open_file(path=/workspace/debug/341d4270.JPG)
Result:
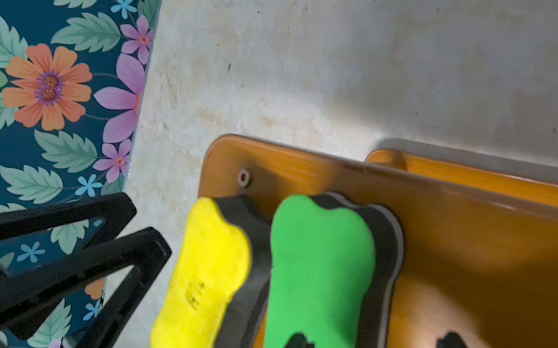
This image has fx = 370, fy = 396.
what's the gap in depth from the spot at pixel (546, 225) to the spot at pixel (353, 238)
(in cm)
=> 2.1
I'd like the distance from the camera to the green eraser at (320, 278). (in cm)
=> 11.2
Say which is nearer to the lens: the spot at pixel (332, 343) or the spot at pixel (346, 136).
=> spot at pixel (332, 343)
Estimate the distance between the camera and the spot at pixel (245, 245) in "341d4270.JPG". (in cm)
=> 13.6
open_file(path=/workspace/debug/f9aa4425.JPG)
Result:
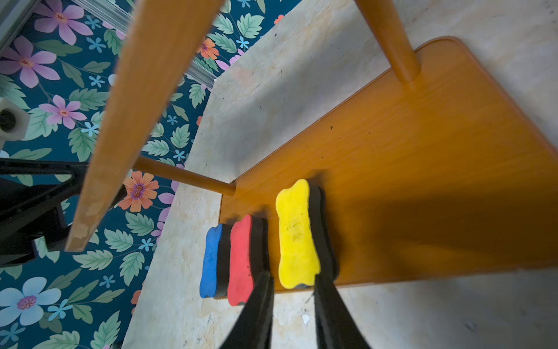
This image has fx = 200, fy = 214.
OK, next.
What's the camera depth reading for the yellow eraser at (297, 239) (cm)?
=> 13.8
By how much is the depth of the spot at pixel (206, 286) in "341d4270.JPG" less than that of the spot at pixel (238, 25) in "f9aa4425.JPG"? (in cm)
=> 31.4
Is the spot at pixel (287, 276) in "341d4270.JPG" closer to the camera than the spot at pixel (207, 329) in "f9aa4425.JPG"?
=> yes
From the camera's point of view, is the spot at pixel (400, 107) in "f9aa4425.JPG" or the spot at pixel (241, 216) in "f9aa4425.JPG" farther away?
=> spot at pixel (241, 216) in "f9aa4425.JPG"
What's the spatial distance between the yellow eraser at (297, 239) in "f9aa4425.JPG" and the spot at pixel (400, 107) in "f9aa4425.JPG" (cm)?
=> 11.3
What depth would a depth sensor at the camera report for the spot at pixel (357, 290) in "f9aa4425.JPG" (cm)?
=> 12.8
